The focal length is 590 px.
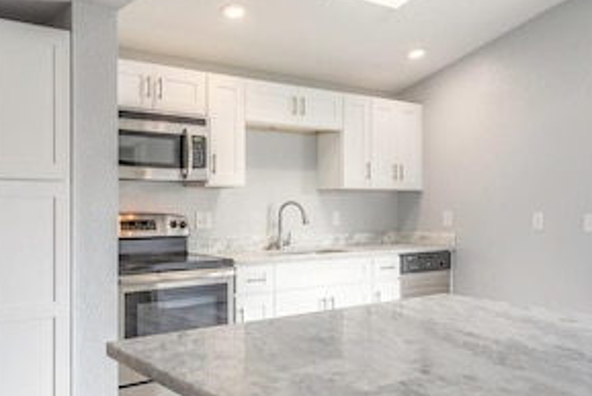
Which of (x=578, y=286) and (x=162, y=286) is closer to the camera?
(x=162, y=286)

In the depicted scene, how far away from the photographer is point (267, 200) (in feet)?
14.6

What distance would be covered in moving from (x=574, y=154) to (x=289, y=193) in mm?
2039

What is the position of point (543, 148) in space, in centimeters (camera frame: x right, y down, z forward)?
(177, -35, 430)

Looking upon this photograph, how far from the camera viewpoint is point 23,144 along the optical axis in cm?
276

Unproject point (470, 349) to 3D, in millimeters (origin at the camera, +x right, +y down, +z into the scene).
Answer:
(361, 316, 1247)

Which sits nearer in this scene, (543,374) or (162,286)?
(543,374)

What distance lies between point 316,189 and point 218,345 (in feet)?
11.7

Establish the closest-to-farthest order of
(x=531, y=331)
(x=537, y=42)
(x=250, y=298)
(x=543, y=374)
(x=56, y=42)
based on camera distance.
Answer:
1. (x=543, y=374)
2. (x=531, y=331)
3. (x=56, y=42)
4. (x=250, y=298)
5. (x=537, y=42)

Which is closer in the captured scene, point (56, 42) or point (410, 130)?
point (56, 42)

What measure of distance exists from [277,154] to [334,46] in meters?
0.91

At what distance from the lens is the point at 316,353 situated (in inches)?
47.1

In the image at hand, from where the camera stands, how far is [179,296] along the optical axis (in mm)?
3308

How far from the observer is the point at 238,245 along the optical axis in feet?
14.1

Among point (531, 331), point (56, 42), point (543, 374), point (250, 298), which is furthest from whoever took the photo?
point (250, 298)

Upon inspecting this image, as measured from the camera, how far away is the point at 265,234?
444 cm

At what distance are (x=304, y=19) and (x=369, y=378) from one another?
10.3ft

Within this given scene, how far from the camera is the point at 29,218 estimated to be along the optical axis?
277 centimetres

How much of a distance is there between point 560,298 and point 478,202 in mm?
925

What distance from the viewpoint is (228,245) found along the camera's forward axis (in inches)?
166

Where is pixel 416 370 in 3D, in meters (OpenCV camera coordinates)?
(0.22, 0.32, 1.09)

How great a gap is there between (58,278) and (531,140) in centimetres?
334

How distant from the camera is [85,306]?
2.93 metres
